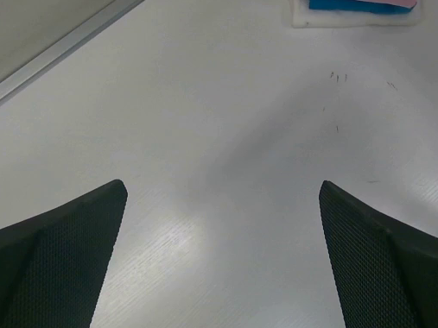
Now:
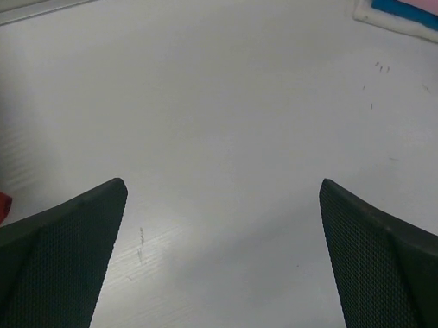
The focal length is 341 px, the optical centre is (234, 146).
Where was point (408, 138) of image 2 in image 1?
[382, 152]
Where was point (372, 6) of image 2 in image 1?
[310, 7]
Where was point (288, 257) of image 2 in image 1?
[289, 322]
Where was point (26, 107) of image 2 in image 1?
out of view
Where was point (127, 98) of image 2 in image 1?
hidden
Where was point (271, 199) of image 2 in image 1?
[256, 269]
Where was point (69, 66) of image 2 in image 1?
[0, 195]
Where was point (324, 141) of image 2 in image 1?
[295, 187]
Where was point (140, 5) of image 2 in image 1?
[51, 94]
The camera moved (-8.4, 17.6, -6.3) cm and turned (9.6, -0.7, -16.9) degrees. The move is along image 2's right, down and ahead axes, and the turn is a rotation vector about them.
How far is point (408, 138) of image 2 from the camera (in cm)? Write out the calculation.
Same point in image 1: (382, 152)
Lens distortion: small
With the camera's turn undone = (382, 152) rotated by (-9.6, 0.7, 16.9) degrees = (374, 255)
Disparity in y = 255 - 138 = 117 px
Pixels from centre = 255 - 146 = 109 px
Depth = (focal length × move down - pixels from centre × move ahead) / disparity = (341 × 17.6 - 109 × (-6.3)) / 117 = (6001.6 - (-686.7)) / 117 = 6688.3 / 117 = 57.2 cm
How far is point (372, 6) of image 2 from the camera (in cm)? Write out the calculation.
Same point in image 1: (310, 7)
Lens distortion: small
With the camera's turn undone = (310, 7) rotated by (-9.6, 0.7, 16.9) degrees = (338, 96)
Disparity in y = 96 - 6 = 90 px
Pixels from centre = 96 - 146 = -50 px
Depth = (focal length × move down - pixels from centre × move ahead) / disparity = (341 × 17.6 - (-50) × (-6.3)) / 90 = (6001.6 - 315) / 90 = 5686.6 / 90 = 63.2 cm
